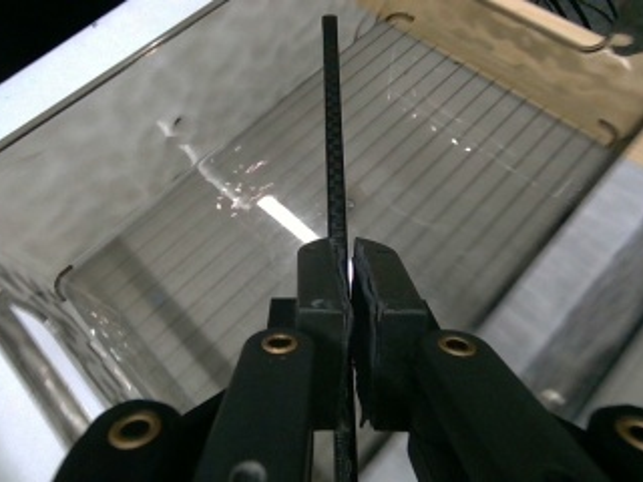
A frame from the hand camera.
distance camera to the spot at pixel (579, 336) - 186 mm
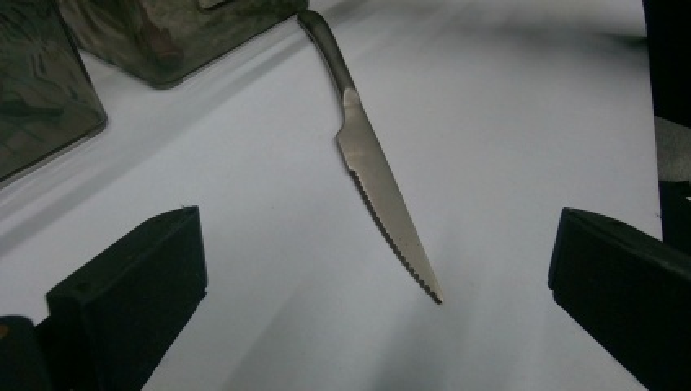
distance camera to the spot at pixel (665, 237) - 175 mm
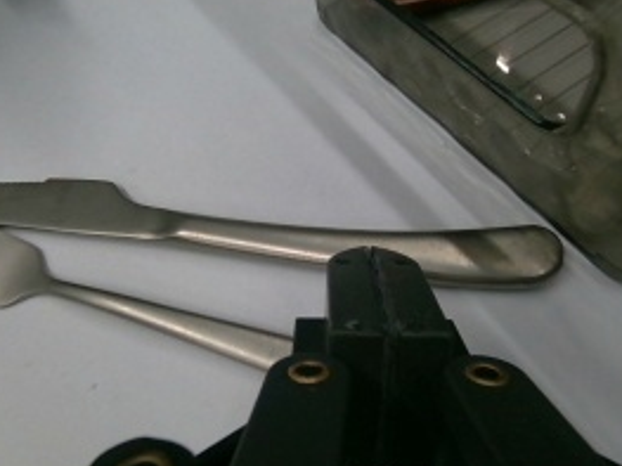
distance camera to the spot at pixel (72, 424) - 134 mm
